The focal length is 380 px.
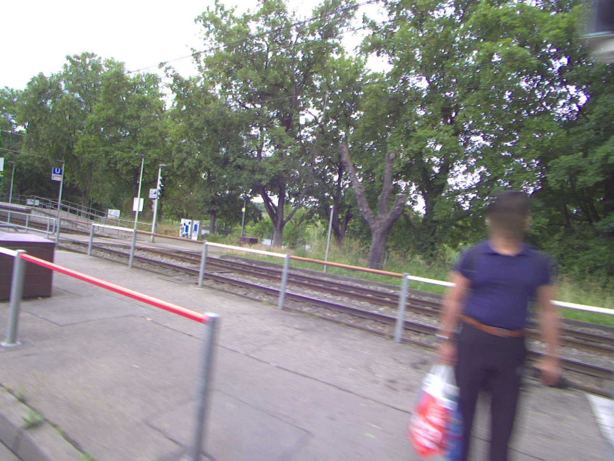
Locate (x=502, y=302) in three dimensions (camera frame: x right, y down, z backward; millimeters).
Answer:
(1112, 395, -2184)

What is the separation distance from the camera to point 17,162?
42159mm

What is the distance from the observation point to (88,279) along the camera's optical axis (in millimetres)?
7191

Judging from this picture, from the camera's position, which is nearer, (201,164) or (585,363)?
(585,363)

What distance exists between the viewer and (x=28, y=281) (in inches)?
203

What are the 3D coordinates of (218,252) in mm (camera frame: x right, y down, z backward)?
(-4583, 1089, -19401)

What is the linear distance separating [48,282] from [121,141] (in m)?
26.1

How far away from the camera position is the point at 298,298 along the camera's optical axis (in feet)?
30.0

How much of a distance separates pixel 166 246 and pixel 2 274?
15.0 metres

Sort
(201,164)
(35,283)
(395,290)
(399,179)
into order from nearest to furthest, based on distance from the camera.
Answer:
(35,283)
(395,290)
(399,179)
(201,164)

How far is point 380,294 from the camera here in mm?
11815

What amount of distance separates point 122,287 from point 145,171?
2249 cm

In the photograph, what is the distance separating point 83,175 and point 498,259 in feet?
131

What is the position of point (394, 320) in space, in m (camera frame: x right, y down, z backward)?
(1.79, 1.77, -7.77)

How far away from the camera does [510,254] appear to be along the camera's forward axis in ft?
7.38

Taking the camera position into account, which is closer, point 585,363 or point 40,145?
point 585,363

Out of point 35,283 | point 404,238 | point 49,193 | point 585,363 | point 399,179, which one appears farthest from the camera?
point 49,193

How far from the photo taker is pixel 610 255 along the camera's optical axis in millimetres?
14750

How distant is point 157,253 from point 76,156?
65.7 ft

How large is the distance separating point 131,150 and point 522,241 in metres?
30.6

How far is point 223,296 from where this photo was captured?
6.90 meters

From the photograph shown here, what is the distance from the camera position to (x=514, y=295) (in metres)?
2.16

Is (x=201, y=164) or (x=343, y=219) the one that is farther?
(x=343, y=219)
